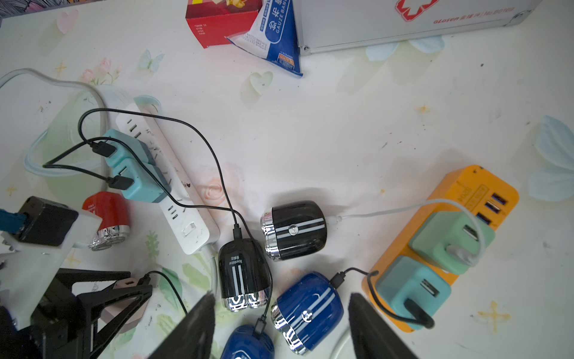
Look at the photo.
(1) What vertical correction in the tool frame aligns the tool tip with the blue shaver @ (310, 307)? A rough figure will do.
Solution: Go 102 mm down.
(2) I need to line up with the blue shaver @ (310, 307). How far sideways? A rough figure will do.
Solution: 28 mm right to line up with the blue shaver @ (310, 307).
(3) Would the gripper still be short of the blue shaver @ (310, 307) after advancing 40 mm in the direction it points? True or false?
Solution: True.
